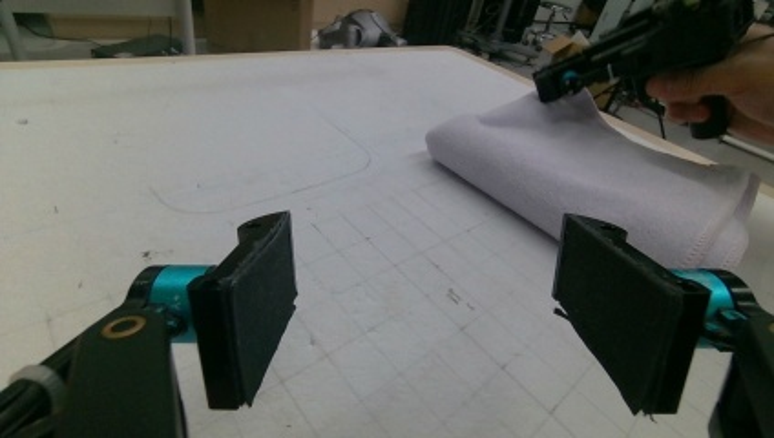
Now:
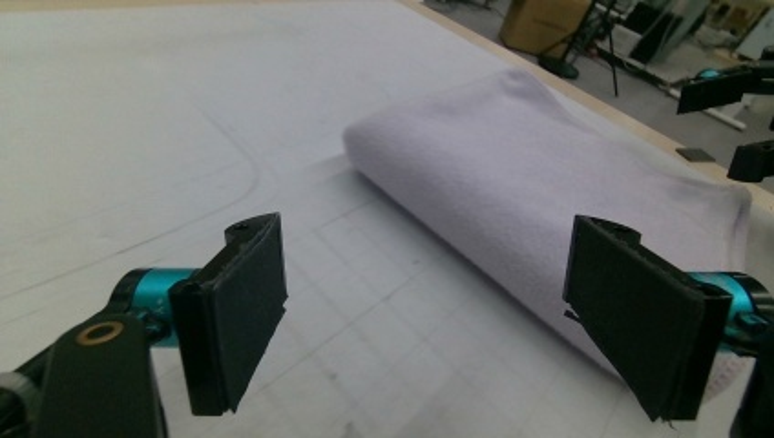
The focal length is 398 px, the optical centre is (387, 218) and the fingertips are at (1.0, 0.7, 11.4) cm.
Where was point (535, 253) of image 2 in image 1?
[569, 206]
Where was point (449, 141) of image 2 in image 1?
[504, 137]
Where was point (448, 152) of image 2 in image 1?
[504, 143]
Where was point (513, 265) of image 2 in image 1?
[554, 216]
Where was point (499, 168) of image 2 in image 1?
[542, 156]
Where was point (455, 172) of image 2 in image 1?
[508, 155]
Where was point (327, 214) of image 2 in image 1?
[420, 182]
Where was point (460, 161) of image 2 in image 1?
[513, 149]
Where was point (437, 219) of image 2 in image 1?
[497, 187]
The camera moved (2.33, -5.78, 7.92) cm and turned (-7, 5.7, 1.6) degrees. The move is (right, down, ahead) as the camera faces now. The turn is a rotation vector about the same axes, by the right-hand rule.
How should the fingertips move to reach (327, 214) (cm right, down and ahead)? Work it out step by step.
Same point in image 1: (420, 182)
Lens distortion: small
Without the rotation = (420, 182) rotated by (7, -5.7, -1.6) degrees = (379, 132)
Disparity in y = 132 - 214 = -82 px
Pixels from centre = 132 - 218 = -86 px
Depth = (focal length * move down - pixels from centre * move ahead) / disparity = (398 * (-5.78) - (-86) * 7.92) / (-82) = (-2300.44 - (-681.12)) / (-82) = -1619.32 / (-82) = 19.7 cm
Right of the camera = (x - centre x) * depth / focal length = (327 - 387) * 19.7 / 398 = -3.0 cm
Down from the camera = (y - centre y) * depth / focal length = (214 - 218) * 19.7 / 398 = -0.2 cm
From the fingertips = (right, down, depth) - fingertips = (-3.0, -0.2, 19.7) - (1.0, 0.7, 11.4) = (-4.0, -0.9, 8.3) cm
Between the fingers? no
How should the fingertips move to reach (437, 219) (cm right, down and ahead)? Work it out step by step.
Same point in image 1: (497, 187)
Lens distortion: small
Without the rotation = (497, 187) rotated by (7, -5.7, -1.6) degrees = (455, 136)
Disparity in y = 136 - 219 = -83 px
Pixels from centre = 136 - 218 = -82 px
Depth = (focal length * move down - pixels from centre * move ahead) / disparity = (398 * (-5.78) - (-82) * 7.92) / (-83) = (-2300.44 - (-649.44)) / (-83) = -1651 / (-83) = 19.9 cm
Right of the camera = (x - centre x) * depth / focal length = (437 - 387) * 19.9 / 398 = 2.5 cm
Down from the camera = (y - centre y) * depth / focal length = (219 - 218) * 19.9 / 398 = 0.0 cm
From the fingertips = (right, down, depth) - fingertips = (2.5, 0.0, 19.9) - (1.0, 0.7, 11.4) = (1.5, -0.7, 8.5) cm
Between the fingers? no
